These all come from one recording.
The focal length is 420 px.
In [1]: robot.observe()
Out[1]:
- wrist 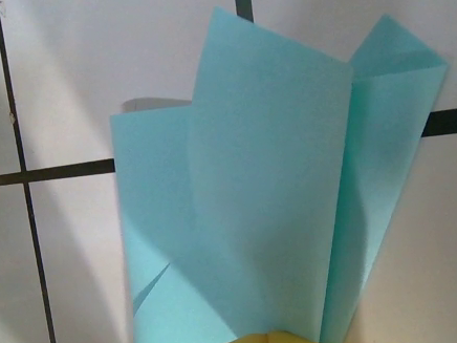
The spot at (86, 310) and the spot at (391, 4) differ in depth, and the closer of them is the spot at (391, 4).
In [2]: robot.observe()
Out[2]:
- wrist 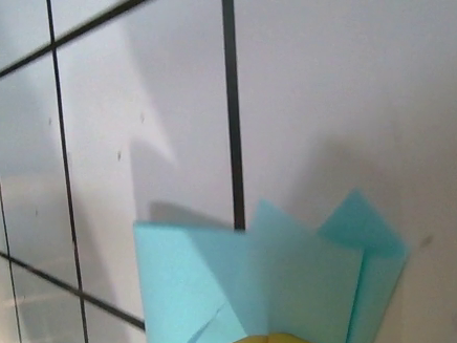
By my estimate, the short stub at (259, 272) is 9 cm from the camera.
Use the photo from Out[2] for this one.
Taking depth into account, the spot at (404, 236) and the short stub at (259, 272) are 4 cm apart.
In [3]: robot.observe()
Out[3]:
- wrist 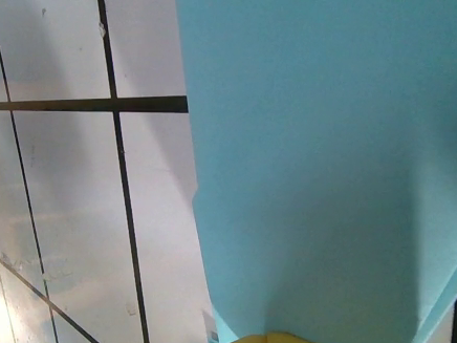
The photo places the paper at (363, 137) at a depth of 6 cm.
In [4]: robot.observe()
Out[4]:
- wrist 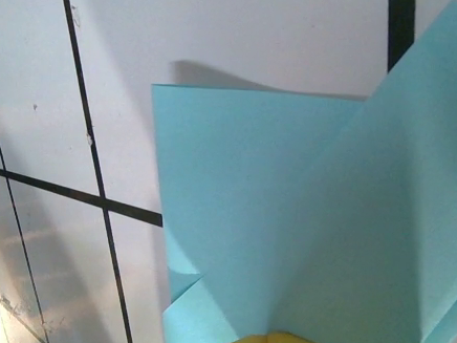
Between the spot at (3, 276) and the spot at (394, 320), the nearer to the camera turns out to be the spot at (394, 320).
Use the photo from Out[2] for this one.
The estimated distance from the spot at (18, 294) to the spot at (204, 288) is 18 cm.
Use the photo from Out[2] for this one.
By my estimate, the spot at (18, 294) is 24 cm from the camera.
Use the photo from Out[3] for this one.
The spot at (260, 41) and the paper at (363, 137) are 3 cm apart.
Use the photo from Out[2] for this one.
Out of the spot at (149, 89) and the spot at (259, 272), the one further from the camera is the spot at (149, 89).
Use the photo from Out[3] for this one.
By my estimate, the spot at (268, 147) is 8 cm from the camera.
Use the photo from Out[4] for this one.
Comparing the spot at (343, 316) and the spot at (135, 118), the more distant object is the spot at (135, 118).
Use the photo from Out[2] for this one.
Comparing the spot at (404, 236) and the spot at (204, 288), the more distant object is the spot at (204, 288).
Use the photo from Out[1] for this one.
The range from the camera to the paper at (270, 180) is 9 cm.
